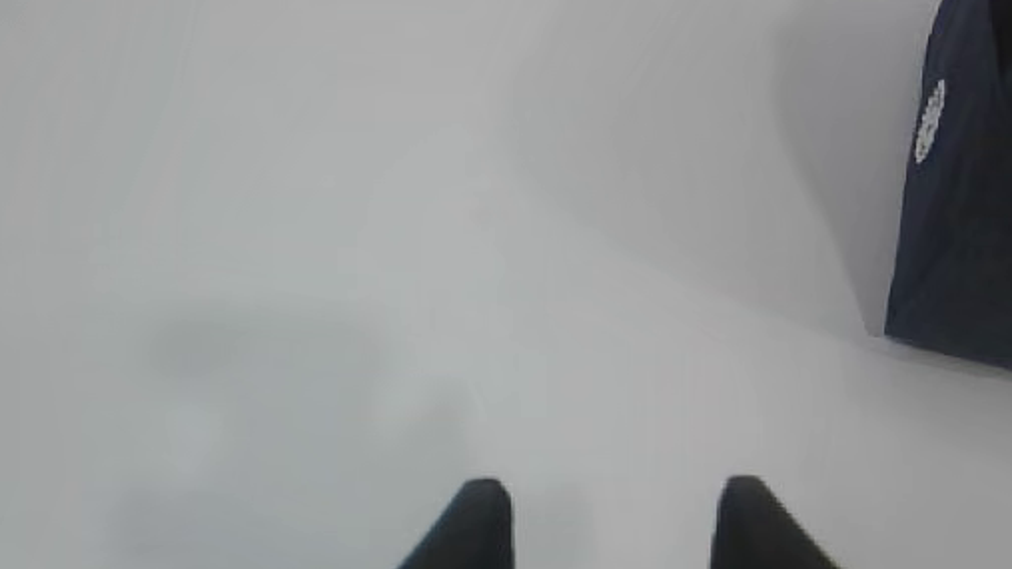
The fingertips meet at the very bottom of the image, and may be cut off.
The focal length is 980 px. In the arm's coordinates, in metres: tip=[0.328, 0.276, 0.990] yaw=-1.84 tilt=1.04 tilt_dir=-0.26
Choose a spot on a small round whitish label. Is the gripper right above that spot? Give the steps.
Small round whitish label: pixel (931, 122)
Going straight down, the gripper lands: below the image
Gap right in the image ≈ 0.130 m
Gap up in the image ≈ 0.253 m
Image right, in the arm's axes = (cos(yaw), sin(yaw)) = (cos(-1.84), sin(-1.84)) = (-0.266, -0.964)
Image up, in the arm's axes = (-sin(yaw), cos(yaw)) = (0.964, -0.266)
Move = gap right × image right + gap up × image up = 0.130 × (-0.266, -0.964) + 0.253 × (0.964, -0.266) = (0.209, -0.193) m
Goal = tip + move = (0.328, 0.276) + (0.209, -0.193) = (0.537, 0.083) m
Length of the move = √(0.209² + (-0.193)²) = 0.284 m
Lined up (within 0.02 m)? 0.284 ≥ 0.02, so no
